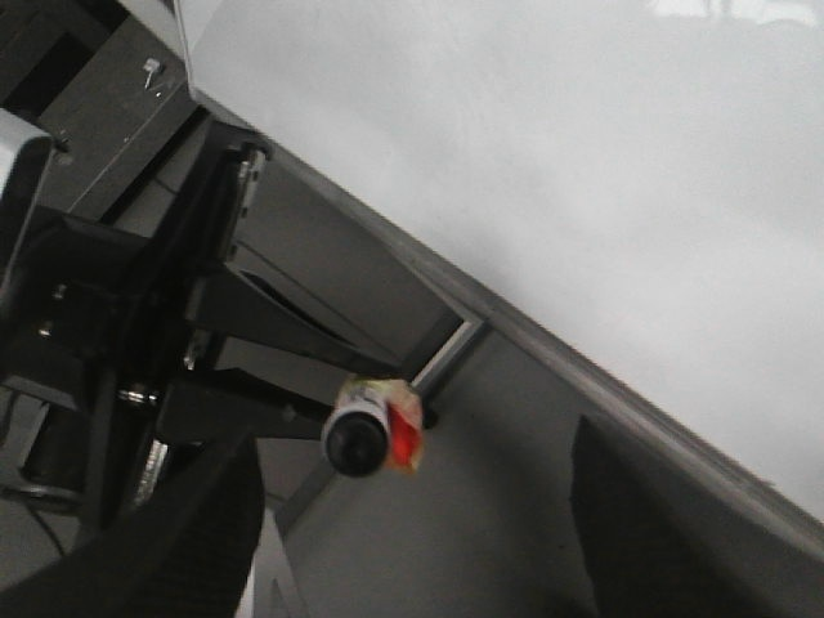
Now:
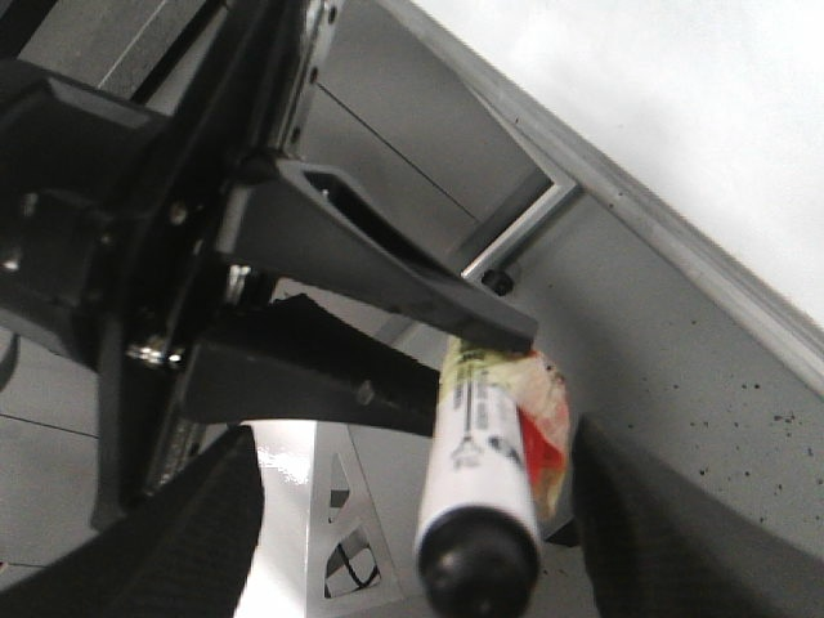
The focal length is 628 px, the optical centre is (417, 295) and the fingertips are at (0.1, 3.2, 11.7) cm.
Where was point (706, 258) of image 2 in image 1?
[553, 348]
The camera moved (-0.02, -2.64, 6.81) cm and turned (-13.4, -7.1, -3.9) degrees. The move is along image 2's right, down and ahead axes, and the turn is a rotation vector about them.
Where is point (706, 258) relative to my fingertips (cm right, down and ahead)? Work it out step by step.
Match in image 1: (553, 348)
Lens distortion: small
Corrected for the turn = (553, 348) rotated by (13.4, 7.1, 3.9) degrees = (640, 212)
Shift in x = 640 − 706 = -66 px
Pixels from centre = 640 − 417 = 223 px
Depth = (focal length × move right − pixels from centre × move ahead) ÷ shift = (628 × (-0.02) − 223 × 6.81) ÷ (-66) = (-12.56 − 1518.63) ÷ (-66) = -1531.19 ÷ (-66) = 23.2 cm
Right of the camera = (x − centre x) × depth ÷ focal length = (706 − 417) × 23.2 ÷ 628 = 10.7 cm
Down from the camera = (y − centre y) × depth ÷ focal length = (258 − 295) × 23.2 ÷ 628 = -1.4 cm
Offset = (right, down, depth) − fingertips = (10.7, -1.4, 23.2) − (0.1, 3.2, 11.7) = (10.6, -4.6, 11.5) cm
Between the fingers? no
